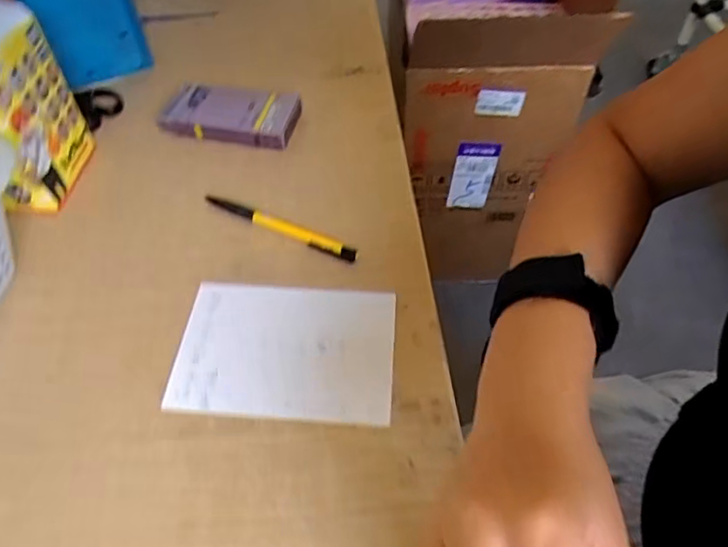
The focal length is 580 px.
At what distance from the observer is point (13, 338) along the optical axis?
41.8 centimetres

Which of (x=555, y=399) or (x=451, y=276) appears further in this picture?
(x=451, y=276)

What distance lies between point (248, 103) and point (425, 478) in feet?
1.17

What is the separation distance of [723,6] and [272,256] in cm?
174.7

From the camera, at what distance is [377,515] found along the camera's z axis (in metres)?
0.34

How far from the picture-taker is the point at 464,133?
993mm

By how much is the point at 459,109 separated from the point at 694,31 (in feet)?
4.04

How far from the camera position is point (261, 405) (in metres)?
0.38

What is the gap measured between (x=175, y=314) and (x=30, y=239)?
15.5 cm

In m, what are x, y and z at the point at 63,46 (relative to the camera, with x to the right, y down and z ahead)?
(-0.308, -0.232, 0.566)

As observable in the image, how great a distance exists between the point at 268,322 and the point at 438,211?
0.76m

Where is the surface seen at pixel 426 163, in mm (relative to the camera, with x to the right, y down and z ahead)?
(113, -200, 1042)

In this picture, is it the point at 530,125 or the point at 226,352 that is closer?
the point at 226,352

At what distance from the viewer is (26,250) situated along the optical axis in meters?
0.46

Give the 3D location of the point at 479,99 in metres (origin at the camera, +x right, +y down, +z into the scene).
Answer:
(0.189, -0.286, 0.934)

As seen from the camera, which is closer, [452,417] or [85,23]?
[452,417]

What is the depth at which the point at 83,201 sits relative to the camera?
489 millimetres

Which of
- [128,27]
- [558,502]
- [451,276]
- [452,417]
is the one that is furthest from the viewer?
[451,276]

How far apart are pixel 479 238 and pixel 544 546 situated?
102.2cm

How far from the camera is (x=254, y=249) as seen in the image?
1.508ft

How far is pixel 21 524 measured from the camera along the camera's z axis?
340mm

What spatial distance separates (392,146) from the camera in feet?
1.78

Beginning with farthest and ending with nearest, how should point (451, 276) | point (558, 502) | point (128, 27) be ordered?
point (451, 276)
point (128, 27)
point (558, 502)
